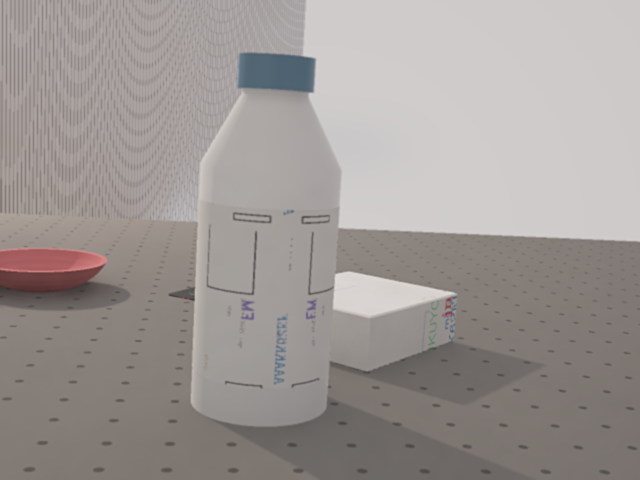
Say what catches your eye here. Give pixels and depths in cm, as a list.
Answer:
- bowl [47, 263]: 55.6 cm

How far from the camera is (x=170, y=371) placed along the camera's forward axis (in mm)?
376

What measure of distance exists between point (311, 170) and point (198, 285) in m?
0.06

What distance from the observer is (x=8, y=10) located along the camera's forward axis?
404.4cm

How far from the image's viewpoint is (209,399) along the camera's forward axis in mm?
323

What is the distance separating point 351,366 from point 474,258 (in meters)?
0.37

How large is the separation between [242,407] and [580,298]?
1.154 ft

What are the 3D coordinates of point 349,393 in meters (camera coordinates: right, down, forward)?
(0.013, 0.066, 0.362)

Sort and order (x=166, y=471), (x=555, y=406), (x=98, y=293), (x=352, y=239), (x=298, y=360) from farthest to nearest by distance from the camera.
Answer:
1. (x=352, y=239)
2. (x=98, y=293)
3. (x=555, y=406)
4. (x=298, y=360)
5. (x=166, y=471)

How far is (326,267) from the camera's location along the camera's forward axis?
322 millimetres

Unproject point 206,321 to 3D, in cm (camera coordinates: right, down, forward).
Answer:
(-4.3, 3.1, 32.1)

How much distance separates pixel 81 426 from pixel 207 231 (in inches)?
3.34

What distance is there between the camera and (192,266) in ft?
2.04

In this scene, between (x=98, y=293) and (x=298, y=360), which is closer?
(x=298, y=360)

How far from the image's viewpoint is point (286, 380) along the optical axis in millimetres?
317

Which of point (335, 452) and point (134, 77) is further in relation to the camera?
point (134, 77)

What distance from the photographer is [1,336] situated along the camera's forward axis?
0.41m

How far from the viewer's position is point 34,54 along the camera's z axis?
4.19 meters
